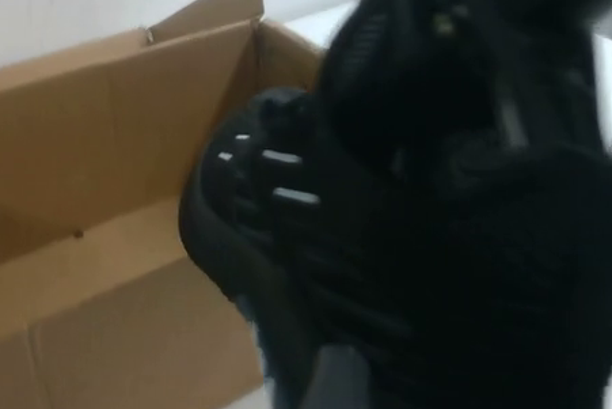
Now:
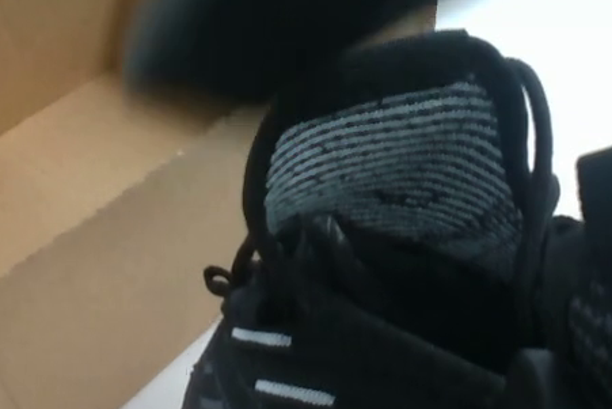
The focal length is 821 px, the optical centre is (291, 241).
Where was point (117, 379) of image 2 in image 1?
out of view
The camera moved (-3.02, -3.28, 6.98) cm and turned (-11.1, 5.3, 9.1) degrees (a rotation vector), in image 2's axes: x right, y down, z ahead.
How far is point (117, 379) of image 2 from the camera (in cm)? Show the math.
Match in image 1: out of view, so can't triangulate
Depth ~ 37.1 cm
